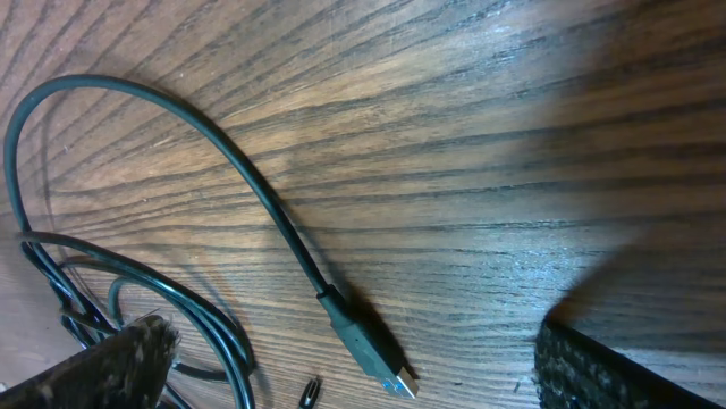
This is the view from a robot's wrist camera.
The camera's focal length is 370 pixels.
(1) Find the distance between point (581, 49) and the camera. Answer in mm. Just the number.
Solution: 64
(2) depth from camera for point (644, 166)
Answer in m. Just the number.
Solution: 0.068
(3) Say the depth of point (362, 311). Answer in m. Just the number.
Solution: 0.125
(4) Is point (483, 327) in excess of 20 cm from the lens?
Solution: no
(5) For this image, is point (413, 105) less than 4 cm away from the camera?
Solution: no
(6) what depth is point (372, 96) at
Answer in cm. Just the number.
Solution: 8.5
